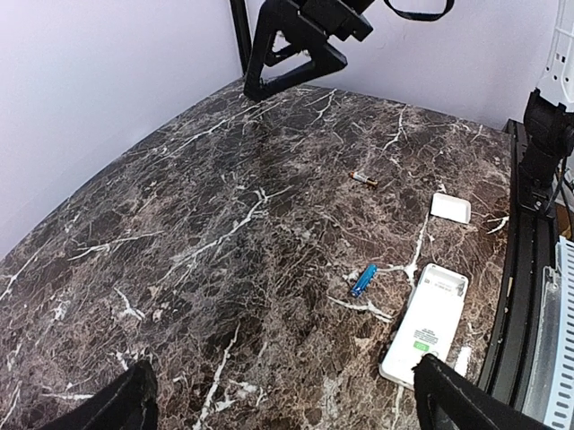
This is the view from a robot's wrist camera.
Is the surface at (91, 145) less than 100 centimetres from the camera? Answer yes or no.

Yes

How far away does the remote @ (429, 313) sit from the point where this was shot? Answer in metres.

Around 0.264 metres

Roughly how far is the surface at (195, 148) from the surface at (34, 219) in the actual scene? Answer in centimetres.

Around 37.0 centimetres

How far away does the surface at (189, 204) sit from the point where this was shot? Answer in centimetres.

Around 44.9 centimetres

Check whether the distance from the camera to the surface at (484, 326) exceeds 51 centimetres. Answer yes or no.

No

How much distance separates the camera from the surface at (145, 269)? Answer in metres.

Around 0.370 metres

